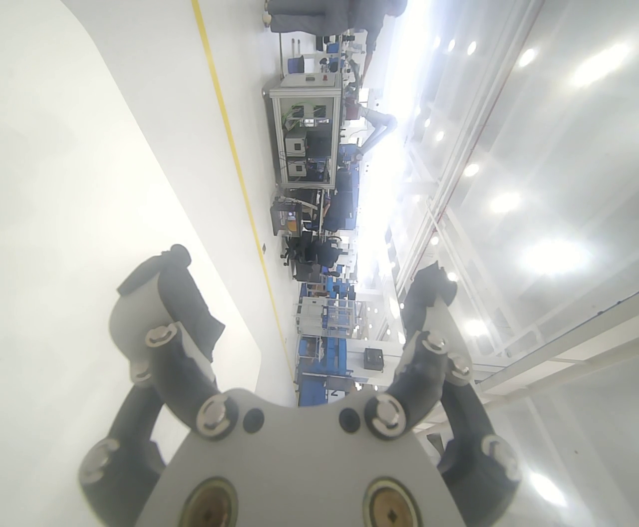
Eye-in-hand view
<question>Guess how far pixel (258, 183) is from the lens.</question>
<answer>The depth is 2.66 m.</answer>
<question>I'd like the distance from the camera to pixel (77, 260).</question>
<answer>Roughly 0.23 m from the viewpoint.</answer>
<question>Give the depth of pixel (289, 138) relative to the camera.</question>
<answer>The camera is 2.92 m from pixel (289, 138).</answer>
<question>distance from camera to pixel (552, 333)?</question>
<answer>The camera is 3.65 m from pixel (552, 333).</answer>
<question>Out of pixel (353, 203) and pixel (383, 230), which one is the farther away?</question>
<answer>Pixel (383, 230) is deeper.</answer>
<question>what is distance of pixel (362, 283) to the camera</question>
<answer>Maybe 7.00 m.</answer>
